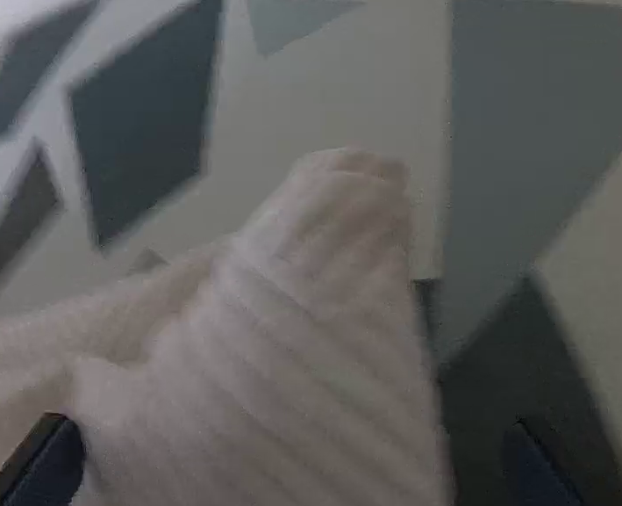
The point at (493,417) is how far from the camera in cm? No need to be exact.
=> 13 cm
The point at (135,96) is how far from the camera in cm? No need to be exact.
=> 24 cm
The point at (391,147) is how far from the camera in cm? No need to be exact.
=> 18 cm
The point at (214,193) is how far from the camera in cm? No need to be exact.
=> 20 cm
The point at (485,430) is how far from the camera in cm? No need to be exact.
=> 13 cm
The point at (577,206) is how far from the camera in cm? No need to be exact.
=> 15 cm
